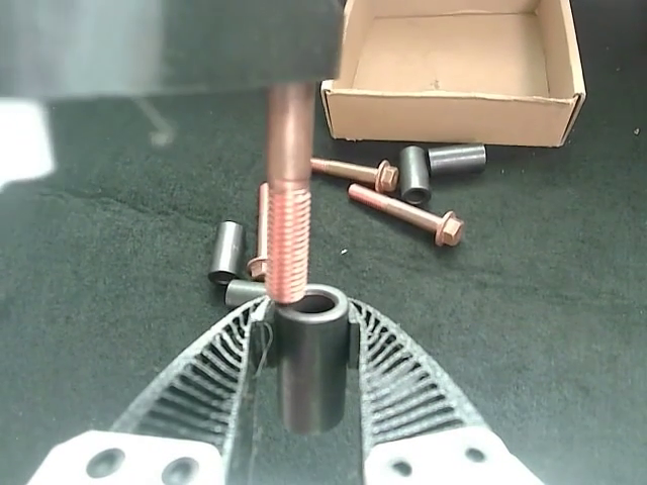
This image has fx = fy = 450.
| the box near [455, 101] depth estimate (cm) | 28 |
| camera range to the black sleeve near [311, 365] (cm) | 12 |
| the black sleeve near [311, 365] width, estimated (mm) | 20 |
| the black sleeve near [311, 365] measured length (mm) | 43 |
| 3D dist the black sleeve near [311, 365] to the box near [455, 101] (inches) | 8 |
